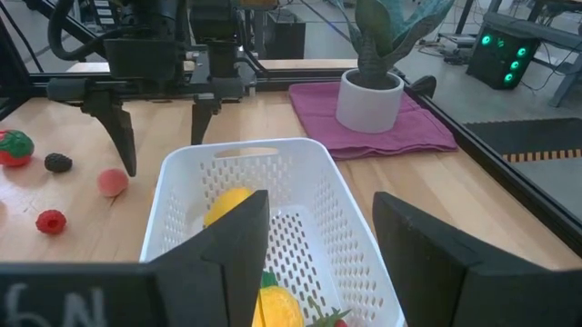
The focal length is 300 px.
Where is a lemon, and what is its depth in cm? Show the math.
Pixel: (235, 195)
Opposite edges: (203, 219), (245, 188)
Size in pixels = √((245 - 203)² + (219 - 188)²) = 52 px
Real size ≈ 5.2 cm
Depth = focal length · real size / size in pixels = 300 · 5.2 / 52 = 30.0 cm
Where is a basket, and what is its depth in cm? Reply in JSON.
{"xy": [324, 262], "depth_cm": 28.1}
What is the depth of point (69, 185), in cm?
35.5
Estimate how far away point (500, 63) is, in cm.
285.7
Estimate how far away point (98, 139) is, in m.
0.44
